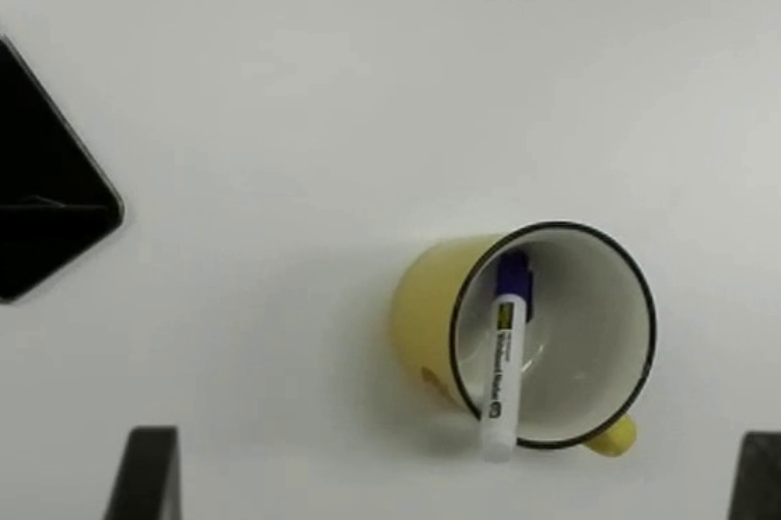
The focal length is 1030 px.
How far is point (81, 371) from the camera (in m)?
0.47
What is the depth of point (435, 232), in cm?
50.3
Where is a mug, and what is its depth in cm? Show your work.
Position in the image: (589, 330)
Opposite edges: (389, 319), (655, 345)
Size in pixels = sqrt((655 - 389)^2 + (345 - 319)^2) = 267 px
True size: about 11.7 cm
Depth = focal length * true size / size in pixels = 1030 * 11.7 / 267 = 45.1 cm
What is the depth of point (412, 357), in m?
0.48
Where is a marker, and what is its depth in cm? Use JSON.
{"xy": [503, 442], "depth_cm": 40.2}
